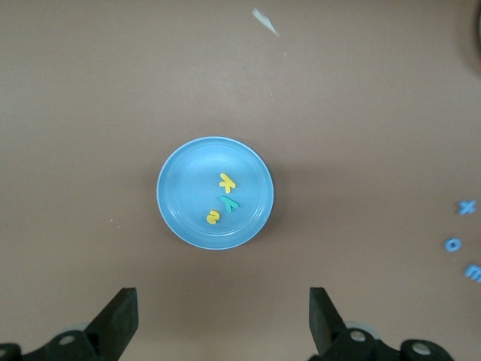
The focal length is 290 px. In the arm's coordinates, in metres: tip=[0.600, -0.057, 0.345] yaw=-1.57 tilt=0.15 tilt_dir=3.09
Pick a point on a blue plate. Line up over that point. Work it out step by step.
Blue plate: at (189, 196)
Spot straight below the gripper: (238, 171)
Error right in the picture ≈ -0.087 m
Error up in the picture ≈ -0.043 m
Picture right, in the arm's axes = (cos(yaw), sin(yaw)) = (cos(-1.57), sin(-1.57)) = (0.001, -1.000)
Picture up, in the arm's axes = (-sin(yaw), cos(yaw)) = (1.000, 0.001)
Move = error right * picture right + error up * picture up = -0.087 * (0.001, -1.000) + (-0.043) * (1.000, 0.001) = (-0.043, 0.087) m
Goal = tip + move = (0.600, -0.057) + (-0.043, 0.087) = (0.557, 0.030) m
Distance to move = sqrt((-0.043)^2 + 0.087^2) = 0.097 m
Lined up before moving (within 0.02 m)? 0.097 >= 0.02, so no
